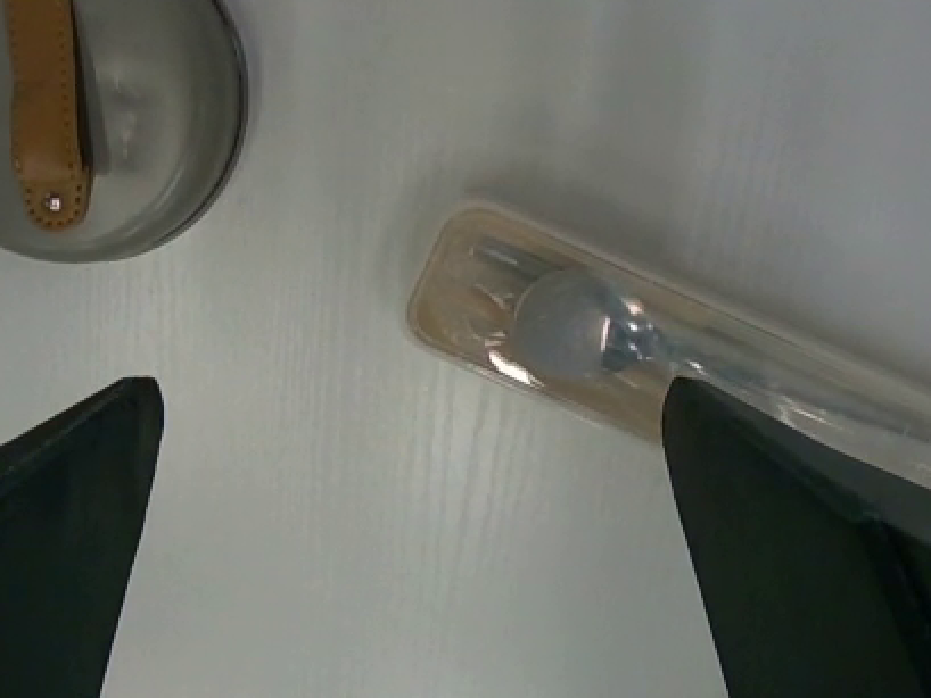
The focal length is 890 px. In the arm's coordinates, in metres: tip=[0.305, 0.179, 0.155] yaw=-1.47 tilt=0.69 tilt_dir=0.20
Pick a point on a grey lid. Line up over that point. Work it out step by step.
Grey lid: pixel (165, 87)
Where the gripper would land: (446, 274)
Error right in the picture: about -0.082 m
Error up in the picture: about 0.056 m
Picture right, in the arm's axes = (cos(yaw), sin(yaw)) = (cos(-1.47), sin(-1.47)) = (0.101, -0.995)
Picture up, in the arm's axes = (-sin(yaw), cos(yaw)) = (0.995, 0.101)
Move = error right * picture right + error up * picture up = -0.082 * (0.101, -0.995) + 0.056 * (0.995, 0.101) = (0.047, 0.087) m
Target = tip + move = (0.305, 0.179) + (0.047, 0.087) = (0.352, 0.266) m
Distance to move = sqrt(0.047^2 + 0.087^2) = 0.099 m
Lined up before the move (within 0.02 m)? 0.099 >= 0.02, so no
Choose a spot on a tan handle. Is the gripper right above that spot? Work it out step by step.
Tan handle: pixel (48, 128)
Where the gripper would land: (446, 274)
Error right in the picture: about -0.112 m
Error up in the picture: about 0.044 m
Picture right, in the arm's axes = (cos(yaw), sin(yaw)) = (cos(-1.47), sin(-1.47)) = (0.101, -0.995)
Picture up, in the arm's axes = (-sin(yaw), cos(yaw)) = (0.995, 0.101)
Move = error right * picture right + error up * picture up = -0.112 * (0.101, -0.995) + 0.044 * (0.995, 0.101) = (0.032, 0.116) m
Target = tip + move = (0.305, 0.179) + (0.032, 0.116) = (0.337, 0.295) m
Distance to move = sqrt(0.032^2 + 0.116^2) = 0.120 m
Lined up (within 0.02 m)? 0.120 >= 0.02, so no
